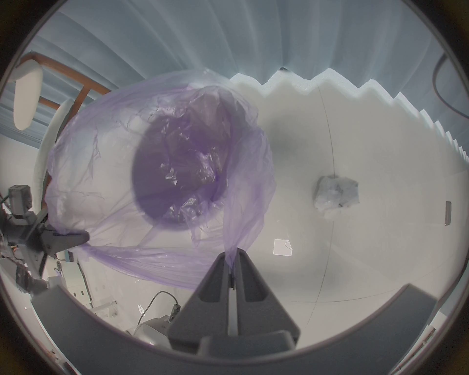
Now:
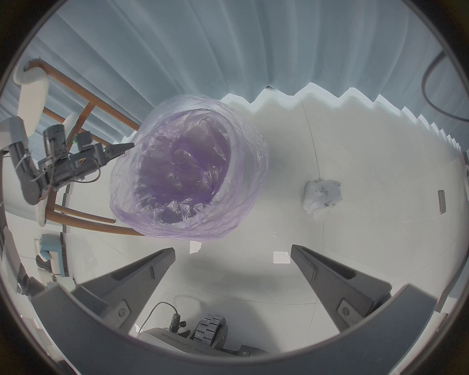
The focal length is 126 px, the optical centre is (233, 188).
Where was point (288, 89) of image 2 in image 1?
[304, 74]
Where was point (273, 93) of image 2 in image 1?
[287, 75]
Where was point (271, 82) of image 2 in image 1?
[286, 63]
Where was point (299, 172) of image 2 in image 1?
[313, 165]
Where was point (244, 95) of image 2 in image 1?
[255, 75]
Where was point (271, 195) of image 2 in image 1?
[280, 189]
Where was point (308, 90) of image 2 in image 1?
[326, 76]
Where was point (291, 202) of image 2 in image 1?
[302, 197]
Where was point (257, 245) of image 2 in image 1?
[263, 240]
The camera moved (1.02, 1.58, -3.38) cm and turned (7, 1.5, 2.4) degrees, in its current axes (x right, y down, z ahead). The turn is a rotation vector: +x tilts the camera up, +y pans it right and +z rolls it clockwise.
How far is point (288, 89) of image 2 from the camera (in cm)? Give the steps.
In image 1: (304, 74)
Lens distortion: too large to triangulate
Depth ≈ 39.1 cm
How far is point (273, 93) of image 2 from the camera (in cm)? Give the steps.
In image 1: (287, 75)
Lens distortion: too large to triangulate
Depth ≈ 46.1 cm
